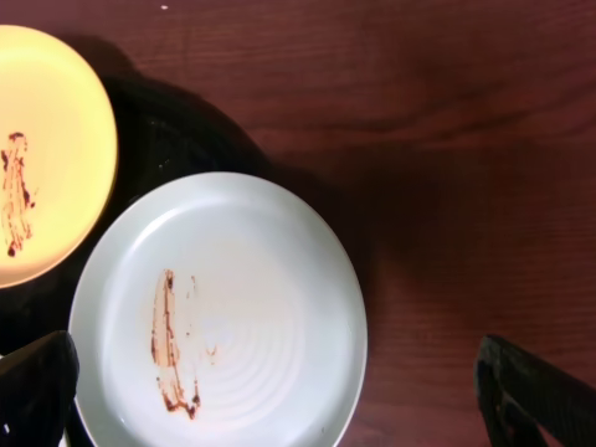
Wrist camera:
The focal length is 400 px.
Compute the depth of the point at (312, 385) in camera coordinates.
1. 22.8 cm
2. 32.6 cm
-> 1
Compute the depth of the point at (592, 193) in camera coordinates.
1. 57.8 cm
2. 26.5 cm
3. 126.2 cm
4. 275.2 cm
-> 2
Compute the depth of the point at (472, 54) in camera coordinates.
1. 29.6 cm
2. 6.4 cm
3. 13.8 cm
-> 1
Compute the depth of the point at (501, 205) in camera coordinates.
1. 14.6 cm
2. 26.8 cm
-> 2
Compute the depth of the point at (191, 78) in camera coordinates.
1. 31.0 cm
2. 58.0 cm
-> 1
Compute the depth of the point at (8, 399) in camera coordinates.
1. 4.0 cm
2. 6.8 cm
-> 2
